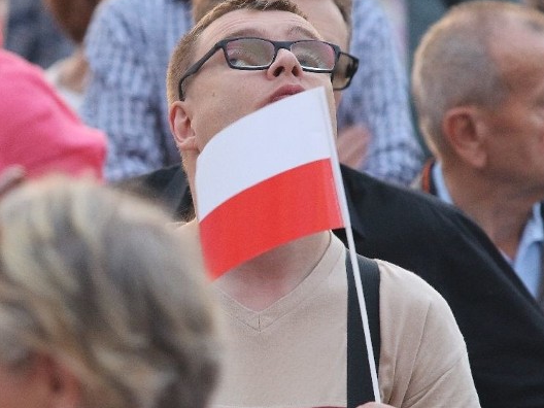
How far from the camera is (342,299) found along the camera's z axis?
5.94 meters

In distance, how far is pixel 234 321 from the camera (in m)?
5.92

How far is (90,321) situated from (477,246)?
3474mm

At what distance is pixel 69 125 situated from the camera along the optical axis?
28.1 feet

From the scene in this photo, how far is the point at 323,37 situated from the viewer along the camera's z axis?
7.36m

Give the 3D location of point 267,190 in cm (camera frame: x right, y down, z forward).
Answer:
(-1, -2, 573)

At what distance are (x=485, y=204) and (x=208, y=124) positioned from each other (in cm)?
328

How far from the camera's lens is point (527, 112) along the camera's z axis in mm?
9508

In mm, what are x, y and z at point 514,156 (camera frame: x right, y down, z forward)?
(700, -138, 9398)

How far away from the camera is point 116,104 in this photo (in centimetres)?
970

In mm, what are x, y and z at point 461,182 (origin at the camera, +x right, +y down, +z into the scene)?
(552, -62, 9522)

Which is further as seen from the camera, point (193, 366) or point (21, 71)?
point (21, 71)

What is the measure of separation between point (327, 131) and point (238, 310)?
0.41m

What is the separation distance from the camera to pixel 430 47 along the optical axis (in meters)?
9.86

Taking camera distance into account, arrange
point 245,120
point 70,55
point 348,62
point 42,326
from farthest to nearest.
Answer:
point 70,55
point 348,62
point 245,120
point 42,326

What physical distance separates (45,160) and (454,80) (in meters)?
1.71

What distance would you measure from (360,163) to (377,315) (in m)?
3.67

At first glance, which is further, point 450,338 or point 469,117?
point 469,117

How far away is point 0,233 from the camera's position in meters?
3.90

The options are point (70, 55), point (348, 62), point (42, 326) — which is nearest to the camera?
point (42, 326)

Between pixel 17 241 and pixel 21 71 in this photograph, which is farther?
pixel 21 71

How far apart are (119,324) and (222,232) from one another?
1954 millimetres

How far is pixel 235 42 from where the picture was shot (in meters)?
6.20
